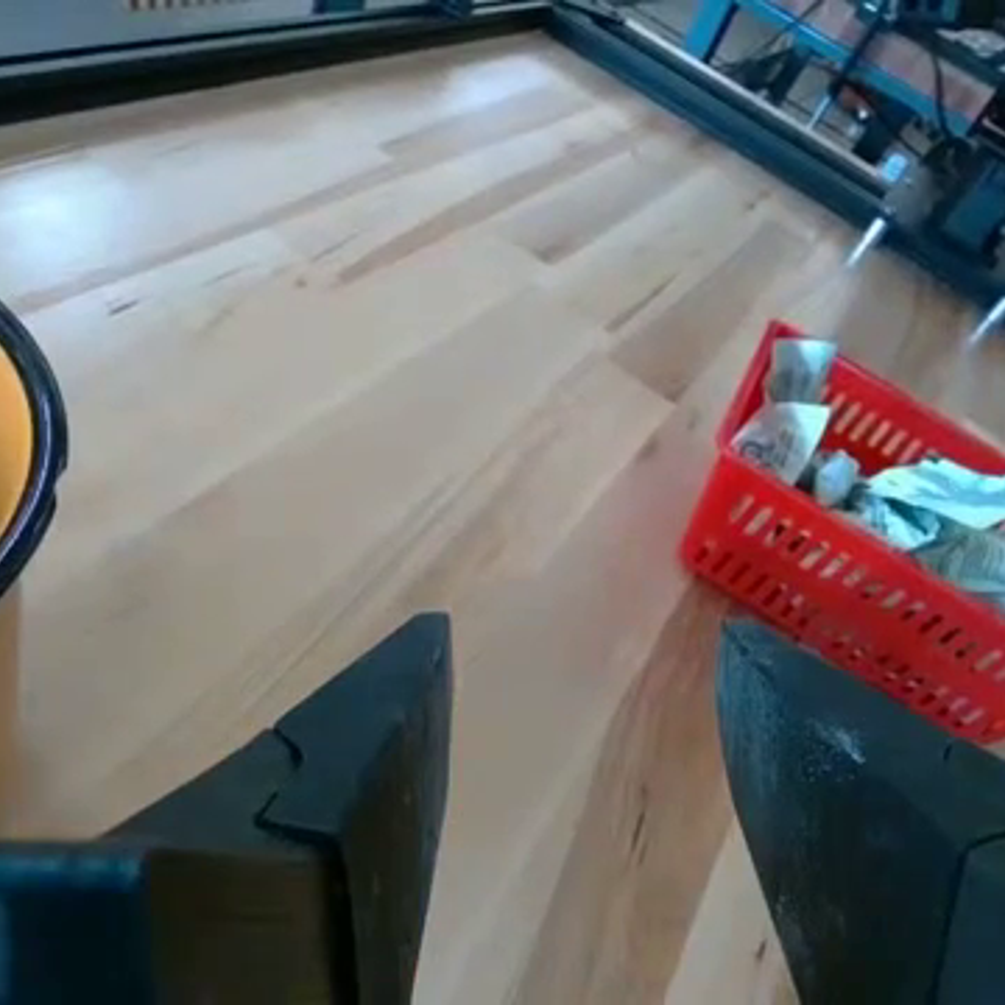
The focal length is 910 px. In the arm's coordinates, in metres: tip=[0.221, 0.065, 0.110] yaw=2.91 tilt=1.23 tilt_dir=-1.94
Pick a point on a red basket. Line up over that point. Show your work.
Red basket: pixel (816, 573)
Going straight down, the gripper lands: below the picture
Gap right in the picture: about 0.127 m
Gap up in the picture: about 0.142 m
Picture right, in the arm's axes = (cos(yaw), sin(yaw)) = (cos(2.91), sin(2.91)) = (-0.973, 0.230)
Picture up, in the arm's axes = (-sin(yaw), cos(yaw)) = (-0.230, -0.973)
Move = gap right * picture right + gap up * picture up = 0.127 * (-0.973, 0.230) + 0.142 * (-0.230, -0.973) = (-0.156, -0.109) m
Goal = tip + move = (0.221, 0.065) + (-0.156, -0.109) = (0.065, -0.044) m
Distance to move = sqrt((-0.156)^2 + (-0.109)^2) = 0.190 m
Lined up to begin with (within 0.02 m)? 0.190 >= 0.02, so no
